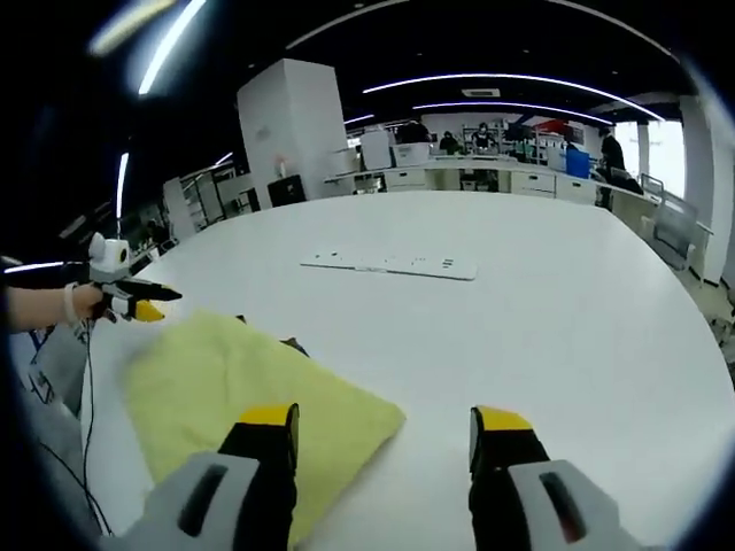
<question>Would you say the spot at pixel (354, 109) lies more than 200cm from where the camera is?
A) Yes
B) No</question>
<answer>A)</answer>
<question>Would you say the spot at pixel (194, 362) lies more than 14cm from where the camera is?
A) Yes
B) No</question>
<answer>A)</answer>
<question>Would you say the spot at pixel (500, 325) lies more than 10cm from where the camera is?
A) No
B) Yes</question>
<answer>B)</answer>
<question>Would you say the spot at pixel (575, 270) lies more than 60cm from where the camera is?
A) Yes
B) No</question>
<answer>B)</answer>
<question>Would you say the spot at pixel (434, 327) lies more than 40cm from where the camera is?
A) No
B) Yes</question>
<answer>A)</answer>
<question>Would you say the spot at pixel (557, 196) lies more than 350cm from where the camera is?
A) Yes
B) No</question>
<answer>B)</answer>
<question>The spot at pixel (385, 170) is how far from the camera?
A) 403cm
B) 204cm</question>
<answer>B)</answer>
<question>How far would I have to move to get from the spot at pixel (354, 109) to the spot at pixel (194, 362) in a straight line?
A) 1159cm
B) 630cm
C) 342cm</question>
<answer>B)</answer>
